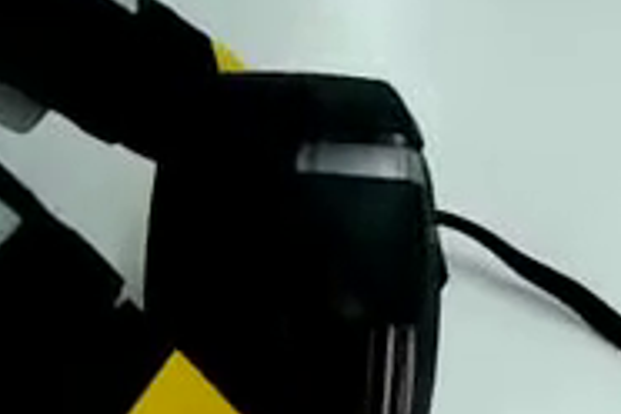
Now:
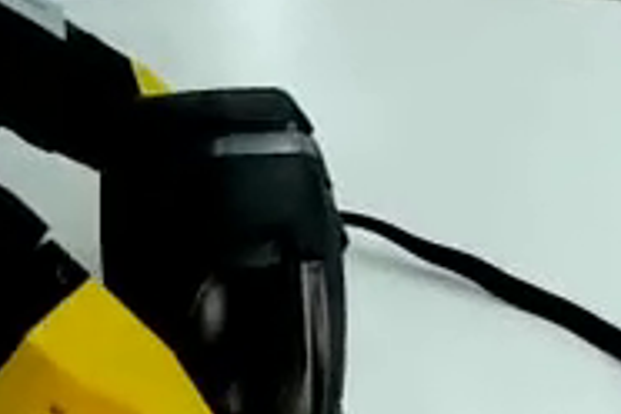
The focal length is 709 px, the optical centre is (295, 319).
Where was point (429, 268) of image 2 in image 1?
[529, 289]
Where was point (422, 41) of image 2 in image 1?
[543, 21]
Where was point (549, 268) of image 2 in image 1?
out of view
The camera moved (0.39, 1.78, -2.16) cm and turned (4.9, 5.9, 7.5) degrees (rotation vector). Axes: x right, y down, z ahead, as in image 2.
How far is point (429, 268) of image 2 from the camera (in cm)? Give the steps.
Match in image 1: (529, 289)
Lens distortion: too large to triangulate
Depth by eye ~ 23.8 cm
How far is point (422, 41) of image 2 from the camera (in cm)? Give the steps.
Match in image 1: (543, 21)
Lens distortion: too large to triangulate
Depth by eye ~ 39.5 cm
